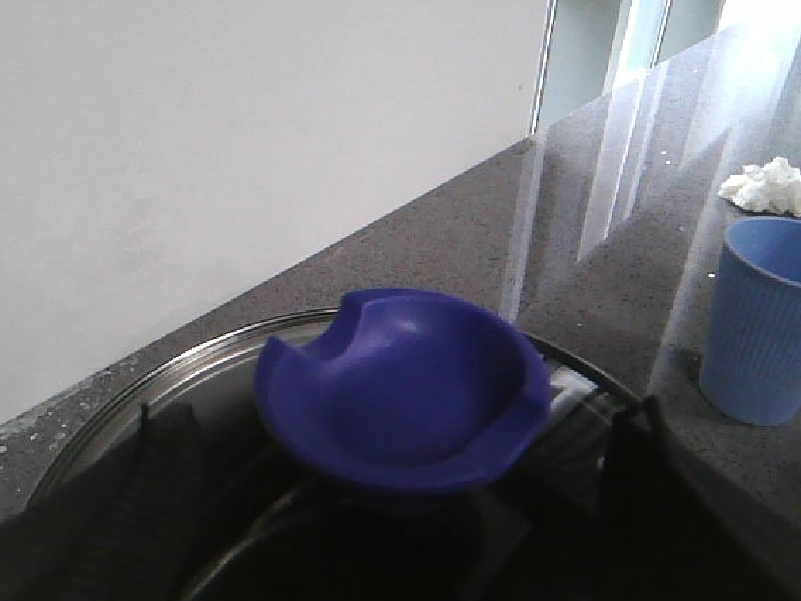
**Question:** How far are you from the pale light-blue ribbed cup at pixel (783, 315)? Measure from the fingertips. Answer in cm. Digits only.
**Answer:** 32.1

